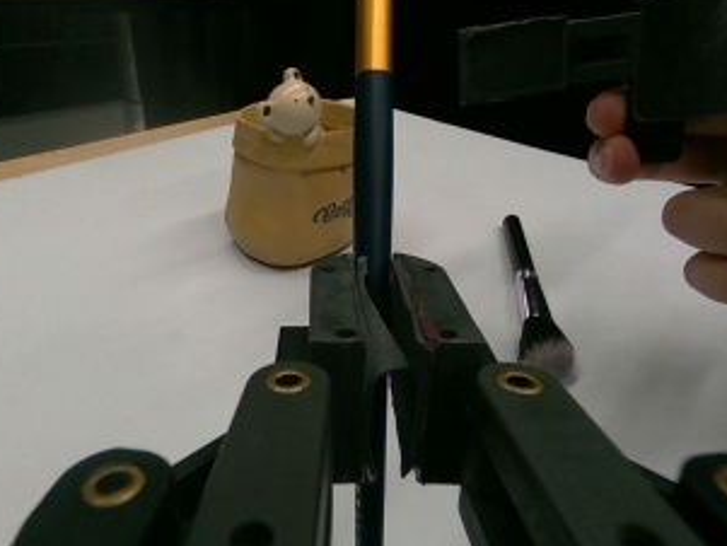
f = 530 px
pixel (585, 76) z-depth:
18.3 cm
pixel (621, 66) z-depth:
17.8 cm
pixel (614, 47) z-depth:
18.1 cm
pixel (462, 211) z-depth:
39.1 cm
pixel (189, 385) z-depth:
21.9 cm
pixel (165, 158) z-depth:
44.2 cm
